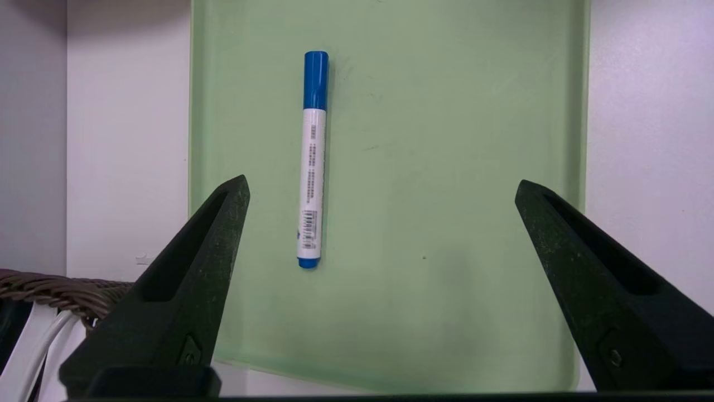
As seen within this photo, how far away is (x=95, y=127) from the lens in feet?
1.091

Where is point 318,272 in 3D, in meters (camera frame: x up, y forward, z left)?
(-0.048, 0.252, 0.027)

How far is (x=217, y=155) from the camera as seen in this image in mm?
280

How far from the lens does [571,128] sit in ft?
0.654

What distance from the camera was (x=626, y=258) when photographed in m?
0.084

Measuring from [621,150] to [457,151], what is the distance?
87mm

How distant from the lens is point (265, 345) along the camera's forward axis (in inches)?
10.48

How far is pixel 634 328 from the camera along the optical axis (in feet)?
0.230

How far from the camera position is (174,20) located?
0.980ft

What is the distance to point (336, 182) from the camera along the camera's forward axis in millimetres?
247

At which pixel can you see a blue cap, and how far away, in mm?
[316, 82], 237 mm

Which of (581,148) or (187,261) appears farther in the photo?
(581,148)

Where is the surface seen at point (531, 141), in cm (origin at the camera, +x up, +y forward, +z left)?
(3.6, 20.7, -10.1)

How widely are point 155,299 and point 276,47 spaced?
0.759 feet

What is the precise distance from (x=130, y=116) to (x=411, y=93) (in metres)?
0.252

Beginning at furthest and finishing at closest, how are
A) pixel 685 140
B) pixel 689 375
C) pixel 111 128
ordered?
pixel 111 128 > pixel 685 140 > pixel 689 375

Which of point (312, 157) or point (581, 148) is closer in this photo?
point (581, 148)

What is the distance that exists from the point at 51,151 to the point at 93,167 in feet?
0.140
